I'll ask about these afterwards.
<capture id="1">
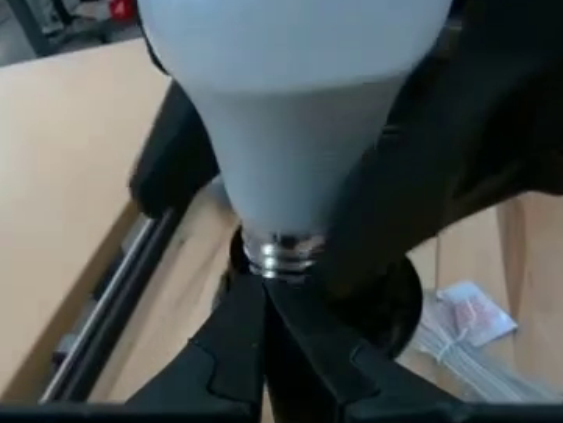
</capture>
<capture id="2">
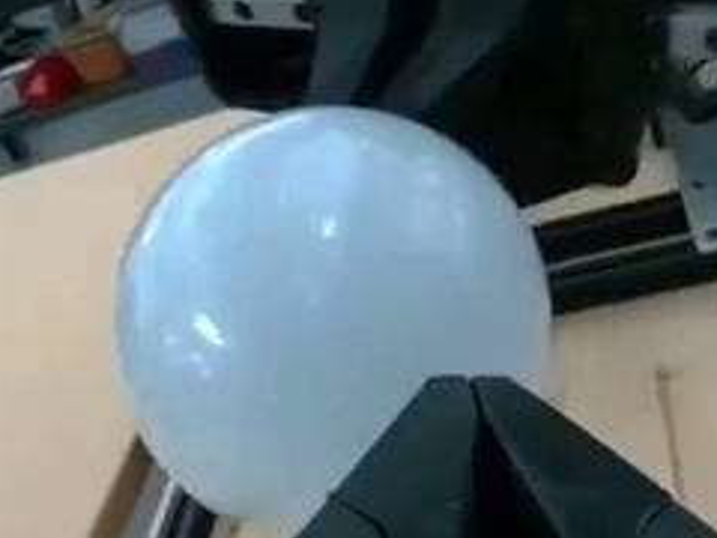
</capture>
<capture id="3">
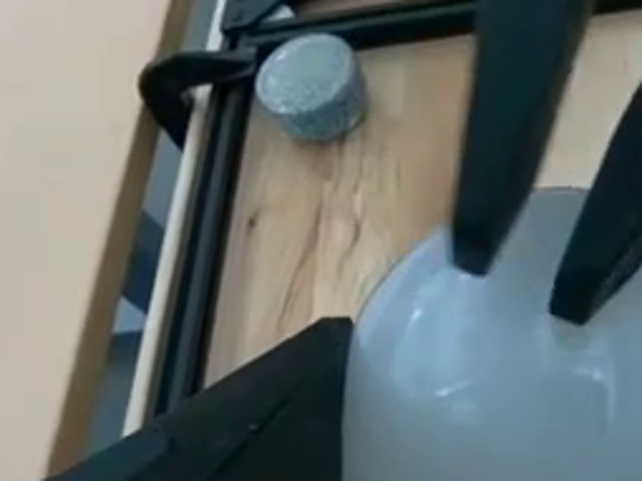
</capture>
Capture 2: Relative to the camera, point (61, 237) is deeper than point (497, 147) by 74 centimetres.
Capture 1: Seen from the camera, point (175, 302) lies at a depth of 43 centimetres.
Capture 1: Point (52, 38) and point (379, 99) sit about 315 centimetres from each other.
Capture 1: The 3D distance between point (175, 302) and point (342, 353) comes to 37 centimetres.
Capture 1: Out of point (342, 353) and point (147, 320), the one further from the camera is point (147, 320).
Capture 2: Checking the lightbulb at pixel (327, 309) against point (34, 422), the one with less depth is the lightbulb at pixel (327, 309).
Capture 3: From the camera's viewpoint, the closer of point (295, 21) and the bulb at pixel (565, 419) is the bulb at pixel (565, 419).
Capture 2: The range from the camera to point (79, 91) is 261 centimetres.
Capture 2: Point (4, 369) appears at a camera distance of 75 centimetres.
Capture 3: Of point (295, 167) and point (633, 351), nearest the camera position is point (633, 351).
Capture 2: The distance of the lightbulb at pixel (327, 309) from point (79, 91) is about 263 centimetres.
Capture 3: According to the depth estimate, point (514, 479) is 9 centimetres from the camera.
